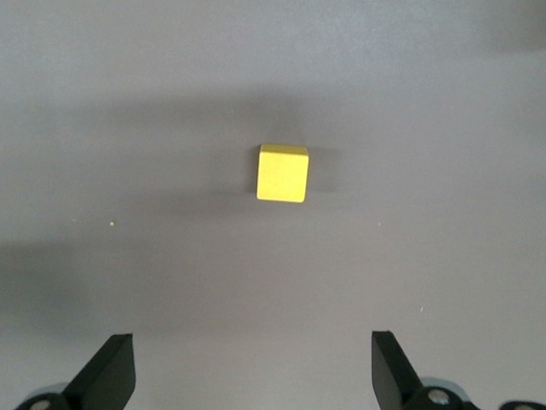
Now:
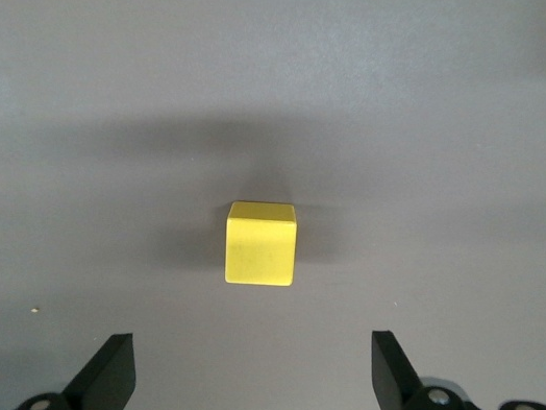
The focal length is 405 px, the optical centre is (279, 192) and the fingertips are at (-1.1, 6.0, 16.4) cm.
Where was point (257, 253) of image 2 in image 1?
[280, 178]
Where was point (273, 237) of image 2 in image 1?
[292, 166]
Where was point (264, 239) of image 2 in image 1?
[285, 168]
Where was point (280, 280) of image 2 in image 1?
[296, 197]
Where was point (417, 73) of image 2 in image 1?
[399, 50]
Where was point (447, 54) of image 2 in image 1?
[422, 36]
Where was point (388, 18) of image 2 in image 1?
[378, 9]
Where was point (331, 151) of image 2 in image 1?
[335, 108]
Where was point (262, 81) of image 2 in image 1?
[285, 54]
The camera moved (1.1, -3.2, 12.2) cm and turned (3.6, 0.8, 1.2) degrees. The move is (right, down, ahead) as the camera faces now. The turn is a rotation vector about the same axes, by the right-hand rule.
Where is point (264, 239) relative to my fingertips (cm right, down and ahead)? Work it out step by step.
Match in image 1: (285, 168)
Lens distortion: small
Without the rotation = (285, 168) rotated by (-3.6, -0.8, -1.2) degrees = (279, 193)
Shift in y = 193 - 239 = -46 px
Pixels from centre = 193 - 192 = 1 px
Depth = (focal length × move down - pixels from centre × move ahead) / shift = (405 × (-3.2) - 1 × 12.2) / (-46) = (-1296 - 12.2) / (-46) = -1308.2 / (-46) = 28.4 cm
Right of the camera = (x - centre x) × depth / focal length = (264 - 279) × 28.4 / 405 = -1.1 cm
Down from the camera = (y - centre y) × depth / focal length = (239 - 192) × 28.4 / 405 = 3.3 cm
Offset = (right, down, depth) - fingertips = (-1.1, 3.3, 28.4) - (-1.1, 6.0, 16.4) = (0.0, -2.7, 12.0) cm
Between the fingers? no
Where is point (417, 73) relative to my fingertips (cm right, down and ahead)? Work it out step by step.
Match in image 1: (399, 50)
Lens distortion: small
Without the rotation = (399, 50) rotated by (-3.6, -0.8, -1.2) degrees = (388, 76)
Shift in x = 388 - 417 = -29 px
Pixels from centre = 388 - 279 = 109 px
Depth = (focal length × move right - pixels from centre × move ahead) / shift = (405 × 1.1 - 109 × 12.2) / (-29) = (445.5 - 1329.8) / (-29) = -884.3 / (-29) = 30.5 cm
Right of the camera = (x - centre x) × depth / focal length = (417 - 279) × 30.5 / 405 = 10.4 cm
Down from the camera = (y - centre y) × depth / focal length = (73 - 192) × 30.5 / 405 = -9.0 cm
Offset = (right, down, depth) - fingertips = (10.4, -9.0, 30.5) - (-1.1, 6.0, 16.4) = (11.5, -15.0, 14.1) cm
Between the fingers? no
